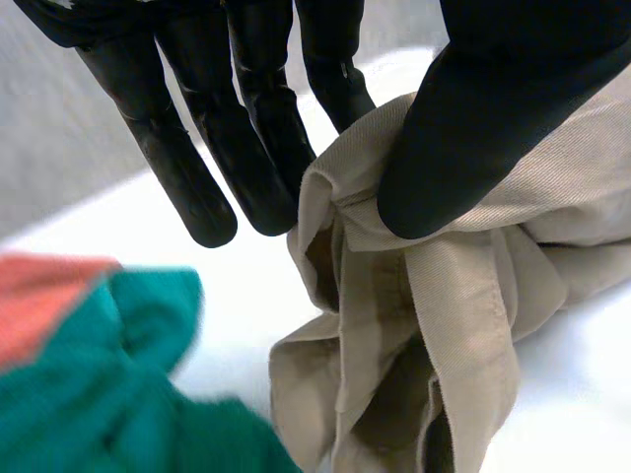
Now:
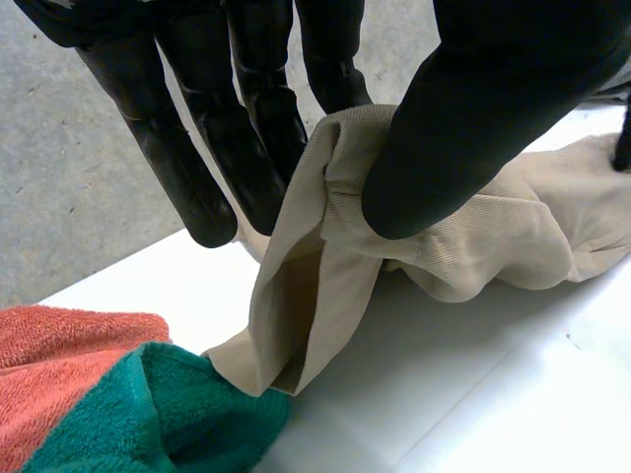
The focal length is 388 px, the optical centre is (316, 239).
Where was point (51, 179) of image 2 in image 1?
[3, 132]
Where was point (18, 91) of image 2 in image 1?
out of view
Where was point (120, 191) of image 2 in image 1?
[72, 144]
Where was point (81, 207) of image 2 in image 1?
[35, 159]
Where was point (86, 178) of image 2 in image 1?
[37, 132]
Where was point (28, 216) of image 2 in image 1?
out of view
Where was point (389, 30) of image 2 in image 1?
out of view
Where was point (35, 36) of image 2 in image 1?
out of view
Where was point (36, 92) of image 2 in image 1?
out of view
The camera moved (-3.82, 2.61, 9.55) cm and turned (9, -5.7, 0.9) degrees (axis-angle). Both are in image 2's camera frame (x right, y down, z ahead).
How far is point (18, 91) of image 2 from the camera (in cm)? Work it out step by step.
In image 1: out of view, so can't triangulate
Depth ≈ 49.9 cm
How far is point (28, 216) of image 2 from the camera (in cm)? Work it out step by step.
In image 1: out of view, so can't triangulate
Depth ≈ 53.5 cm
